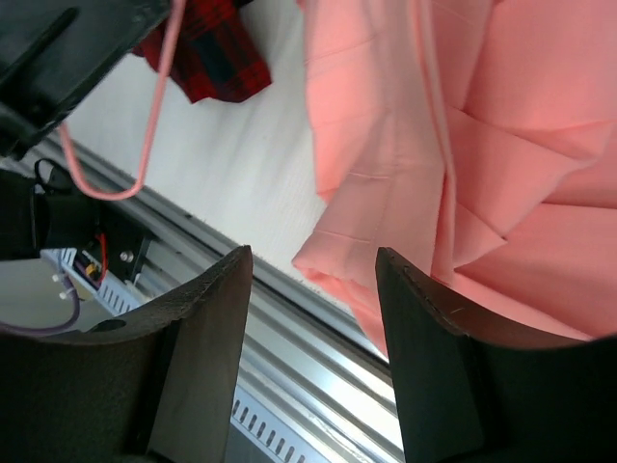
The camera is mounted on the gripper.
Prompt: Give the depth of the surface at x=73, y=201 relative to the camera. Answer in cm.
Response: around 41.4 centimeters

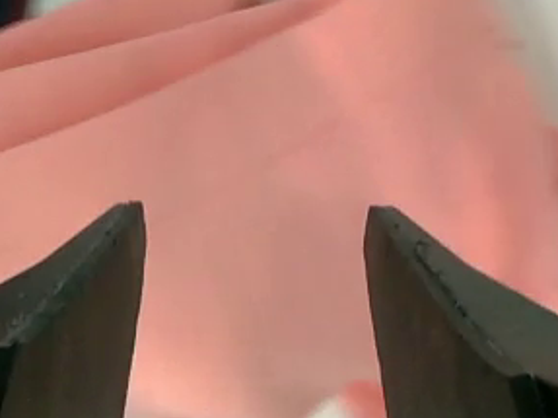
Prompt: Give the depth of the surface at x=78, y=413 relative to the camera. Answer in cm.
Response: around 10.5 centimeters

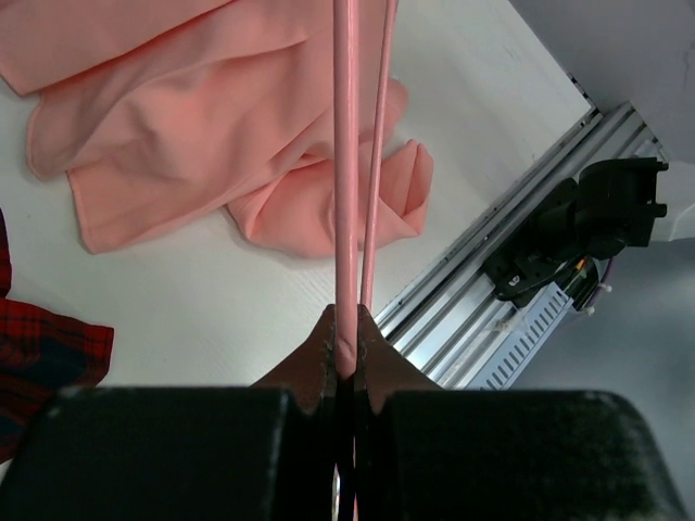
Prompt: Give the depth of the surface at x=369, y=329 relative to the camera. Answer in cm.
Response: around 11.7 centimeters

